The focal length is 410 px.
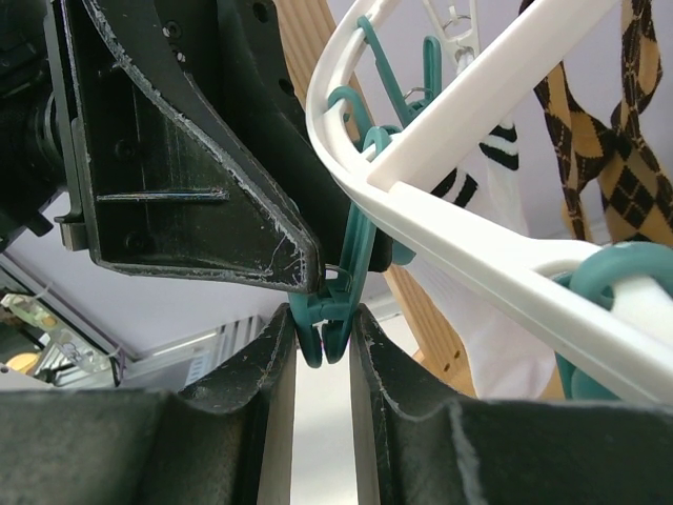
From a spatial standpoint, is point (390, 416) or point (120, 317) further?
point (120, 317)

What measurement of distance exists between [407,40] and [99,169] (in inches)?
17.85

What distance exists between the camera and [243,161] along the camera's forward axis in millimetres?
112

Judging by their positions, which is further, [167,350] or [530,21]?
[167,350]

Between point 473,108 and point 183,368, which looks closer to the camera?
point 473,108

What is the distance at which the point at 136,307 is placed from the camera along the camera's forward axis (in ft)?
2.45

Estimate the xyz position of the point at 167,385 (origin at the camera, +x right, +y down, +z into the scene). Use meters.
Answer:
(-0.299, 0.230, 0.727)

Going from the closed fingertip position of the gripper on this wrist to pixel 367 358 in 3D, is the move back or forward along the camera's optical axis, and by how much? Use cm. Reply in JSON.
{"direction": "back", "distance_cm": 5.3}

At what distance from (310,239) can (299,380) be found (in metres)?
0.55

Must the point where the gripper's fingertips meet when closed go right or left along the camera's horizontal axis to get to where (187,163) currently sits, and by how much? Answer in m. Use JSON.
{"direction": "left", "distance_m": 0.041}

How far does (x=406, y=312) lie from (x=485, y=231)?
0.35m

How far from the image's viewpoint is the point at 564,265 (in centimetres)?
6.9

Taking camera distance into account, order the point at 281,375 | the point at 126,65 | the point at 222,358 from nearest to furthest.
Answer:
1. the point at 281,375
2. the point at 126,65
3. the point at 222,358

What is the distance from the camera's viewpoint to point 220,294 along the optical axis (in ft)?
2.39

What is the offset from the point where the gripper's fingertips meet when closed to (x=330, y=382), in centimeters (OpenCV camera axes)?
(-0.4, 15.9, 43.6)

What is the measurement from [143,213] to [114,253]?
17 millimetres

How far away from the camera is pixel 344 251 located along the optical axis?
123 millimetres

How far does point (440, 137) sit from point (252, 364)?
66mm

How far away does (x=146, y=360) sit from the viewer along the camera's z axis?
2.640ft

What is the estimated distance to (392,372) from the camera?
85 millimetres

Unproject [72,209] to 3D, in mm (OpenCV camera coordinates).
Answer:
(-94, -16, 144)

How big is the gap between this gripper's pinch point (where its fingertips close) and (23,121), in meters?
0.17

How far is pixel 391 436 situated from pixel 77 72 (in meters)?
0.13

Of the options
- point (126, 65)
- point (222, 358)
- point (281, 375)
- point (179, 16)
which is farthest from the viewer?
point (222, 358)

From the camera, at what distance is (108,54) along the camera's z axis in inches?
5.01

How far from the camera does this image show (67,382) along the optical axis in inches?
33.29

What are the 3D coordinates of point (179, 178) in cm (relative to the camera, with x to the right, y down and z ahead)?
(-4.8, -2.4, 12.6)
